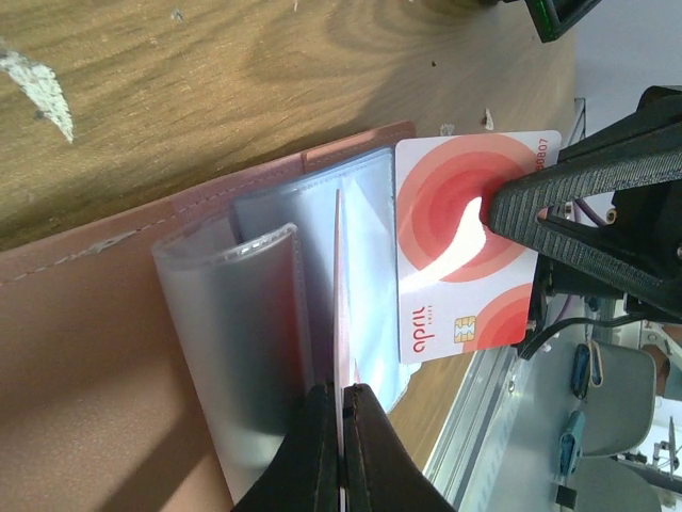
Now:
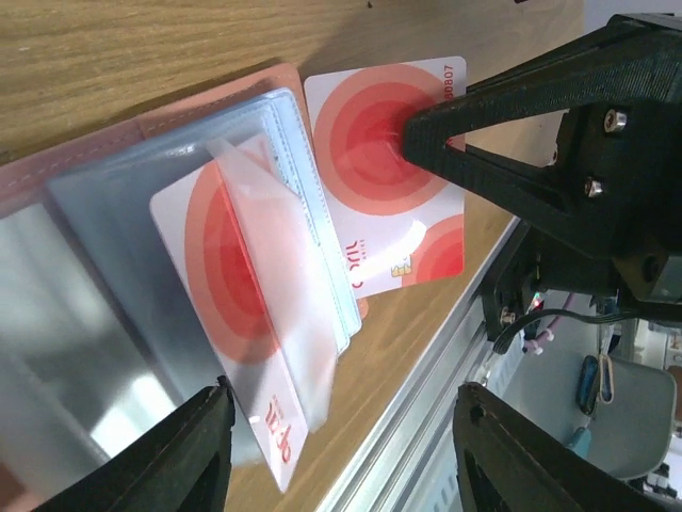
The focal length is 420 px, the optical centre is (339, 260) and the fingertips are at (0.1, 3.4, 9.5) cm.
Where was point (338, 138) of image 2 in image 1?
[422, 203]
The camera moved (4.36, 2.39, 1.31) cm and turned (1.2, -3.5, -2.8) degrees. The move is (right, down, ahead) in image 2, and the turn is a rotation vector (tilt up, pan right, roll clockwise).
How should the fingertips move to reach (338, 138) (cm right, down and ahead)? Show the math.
Match in image 1: (422, 203)
Lens distortion: small
With the camera's turn undone = (422, 203) rotated by (-1.2, 3.5, 2.8) degrees = (451, 216)
Disparity in x = 451 - 338 = 113 px
Pixels from centre = 451 - 339 = 112 px
Depth = (focal length * move right - pixels from centre * move ahead) / disparity = (420 * 4.36 - 112 * 1.31) / 113 = (1831.2 - 146.72) / 113 = 1684.48 / 113 = 14.9 cm
Right of the camera = (x - centre x) * depth / focal length = (338 - 339) * 14.9 / 420 = 0.0 cm
Down from the camera = (y - centre y) * depth / focal length = (138 - 260) * 14.9 / 420 = -4.3 cm
Offset = (right, down, depth) - fingertips = (0.0, -4.3, 14.9) - (0.1, 3.4, 9.5) = (-0.1, -7.7, 5.4) cm
Between the fingers? no
